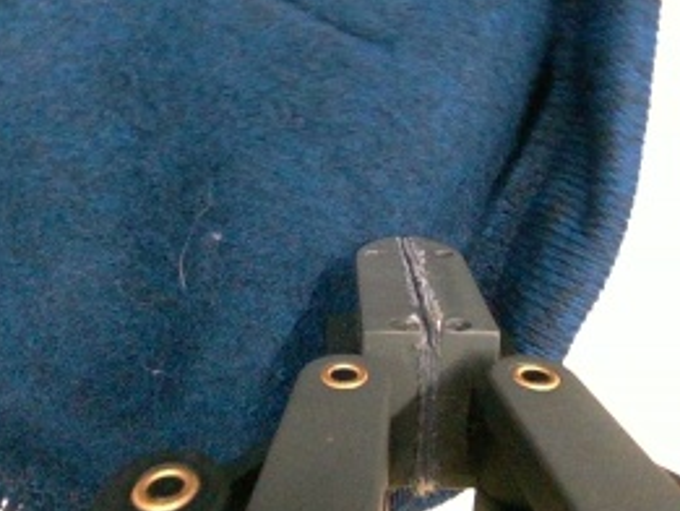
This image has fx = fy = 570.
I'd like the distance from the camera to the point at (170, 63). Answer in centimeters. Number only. 11.8
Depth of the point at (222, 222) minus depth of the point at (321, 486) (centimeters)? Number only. 6.0
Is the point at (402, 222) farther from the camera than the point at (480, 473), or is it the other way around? point at (402, 222)
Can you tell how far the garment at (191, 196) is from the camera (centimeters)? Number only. 11.7
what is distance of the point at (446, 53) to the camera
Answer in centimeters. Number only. 12.1
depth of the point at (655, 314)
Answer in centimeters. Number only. 12.5
